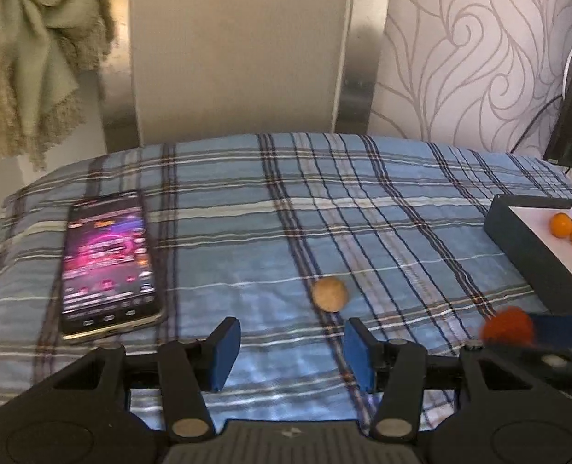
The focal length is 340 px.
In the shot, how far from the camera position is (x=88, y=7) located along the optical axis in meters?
0.28

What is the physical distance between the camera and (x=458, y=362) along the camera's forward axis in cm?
8.3

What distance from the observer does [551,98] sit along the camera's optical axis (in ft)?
1.90

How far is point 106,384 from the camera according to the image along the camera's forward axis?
7.0 cm

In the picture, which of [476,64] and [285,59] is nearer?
[285,59]

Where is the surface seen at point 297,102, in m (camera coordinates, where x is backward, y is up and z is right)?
(-0.469, 0.186, 0.016)

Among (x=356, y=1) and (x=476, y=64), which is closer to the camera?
(x=356, y=1)

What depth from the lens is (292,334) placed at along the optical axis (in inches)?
8.24

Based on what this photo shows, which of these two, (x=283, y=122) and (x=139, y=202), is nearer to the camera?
(x=139, y=202)

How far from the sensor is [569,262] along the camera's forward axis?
0.28 m

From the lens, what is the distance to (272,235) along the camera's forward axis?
0.28 meters

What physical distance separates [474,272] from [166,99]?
425mm

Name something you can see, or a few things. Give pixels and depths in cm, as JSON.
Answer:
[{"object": "red fruit", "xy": [509, 323], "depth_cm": 13.9}, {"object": "phone", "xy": [110, 260], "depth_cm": 23.6}, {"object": "tan round fruit", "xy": [329, 294], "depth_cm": 21.8}]

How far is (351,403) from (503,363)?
0.12 meters

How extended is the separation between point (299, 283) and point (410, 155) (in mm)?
261

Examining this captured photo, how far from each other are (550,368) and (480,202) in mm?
317

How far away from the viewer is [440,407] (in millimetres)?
169

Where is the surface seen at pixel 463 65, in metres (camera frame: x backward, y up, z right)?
(-0.517, 0.308, 0.321)
